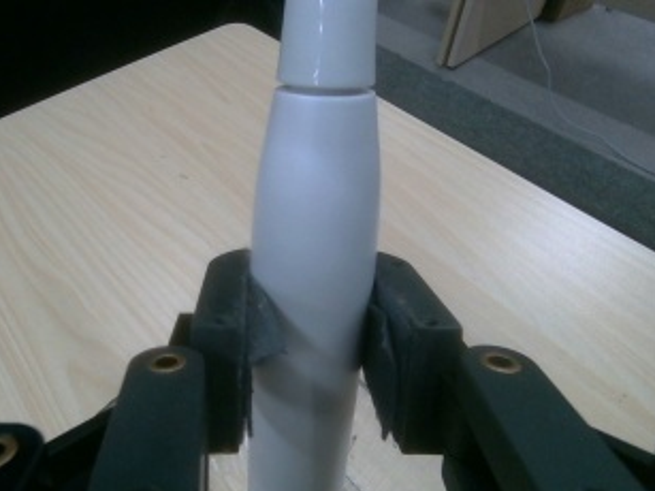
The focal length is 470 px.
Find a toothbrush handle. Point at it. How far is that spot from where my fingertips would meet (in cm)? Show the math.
Where the fingertips would meet: at (298, 282), depth ≈ 11.2 cm
Toothbrush handle: at (316, 280), depth ≈ 8.4 cm
Forward = object depth - fingertip depth = 8.4 - 11.2 = -2.8 cm
Right of the fingertips ≈ 0.1 cm
Down from the fingertips ≈ -0.2 cm
Total distance = sqrt(forward^2 + right^2 + down^2) = sqrt((-2.8)^2 + 0.1^2 + (-0.2)^2) = 2.8 cm
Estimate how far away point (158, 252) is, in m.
0.336
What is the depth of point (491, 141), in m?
1.333
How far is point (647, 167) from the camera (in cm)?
125.5
